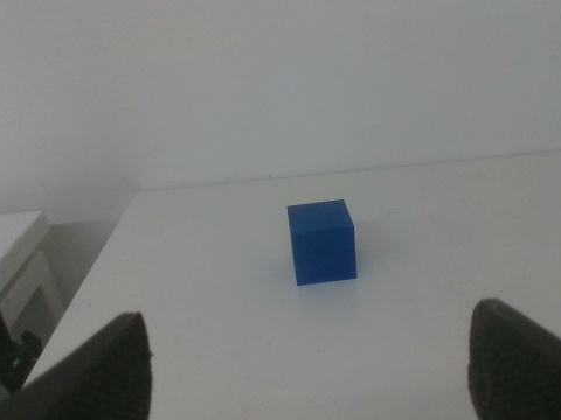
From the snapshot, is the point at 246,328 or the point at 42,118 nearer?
the point at 246,328

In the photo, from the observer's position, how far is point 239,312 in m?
0.422

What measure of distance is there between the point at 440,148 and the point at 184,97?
1.003 ft

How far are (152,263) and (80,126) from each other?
213 millimetres

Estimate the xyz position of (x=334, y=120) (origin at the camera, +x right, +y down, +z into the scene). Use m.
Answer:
(0.063, -0.104, 0.613)

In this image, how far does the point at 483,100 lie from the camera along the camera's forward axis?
60.5 cm

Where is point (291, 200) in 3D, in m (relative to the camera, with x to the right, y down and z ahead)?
(0.012, -0.011, 0.592)

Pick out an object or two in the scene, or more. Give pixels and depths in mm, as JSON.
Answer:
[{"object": "blue cube", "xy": [321, 243], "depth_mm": 418}]

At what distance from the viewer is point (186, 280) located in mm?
471

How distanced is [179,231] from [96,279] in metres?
0.100

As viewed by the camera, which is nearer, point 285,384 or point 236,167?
point 285,384

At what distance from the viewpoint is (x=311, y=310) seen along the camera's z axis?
41.3cm

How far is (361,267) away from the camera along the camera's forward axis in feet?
1.504

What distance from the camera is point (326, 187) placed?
2.001ft

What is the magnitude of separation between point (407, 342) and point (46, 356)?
0.865ft

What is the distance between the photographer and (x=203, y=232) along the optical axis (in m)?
0.547

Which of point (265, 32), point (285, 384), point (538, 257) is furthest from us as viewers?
point (265, 32)

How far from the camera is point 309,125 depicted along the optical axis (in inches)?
24.21
